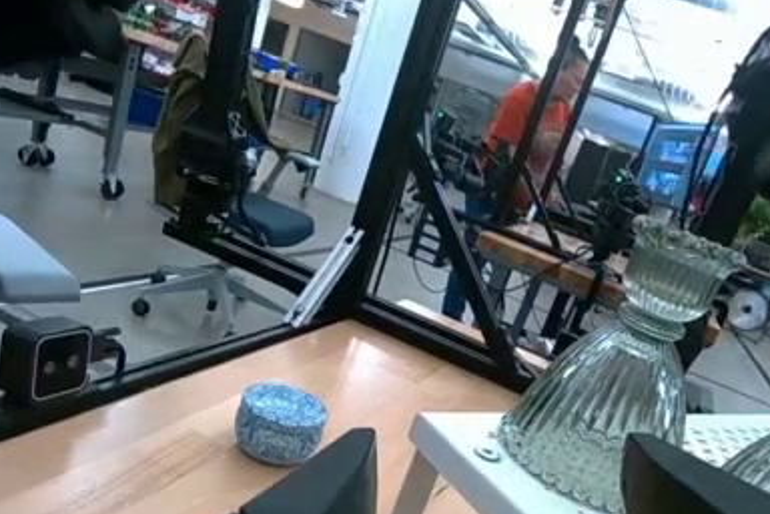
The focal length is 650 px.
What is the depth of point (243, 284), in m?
3.039
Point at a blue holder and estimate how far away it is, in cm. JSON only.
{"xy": [281, 414], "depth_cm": 44.6}
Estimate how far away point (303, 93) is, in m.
5.038
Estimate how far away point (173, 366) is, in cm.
53.7
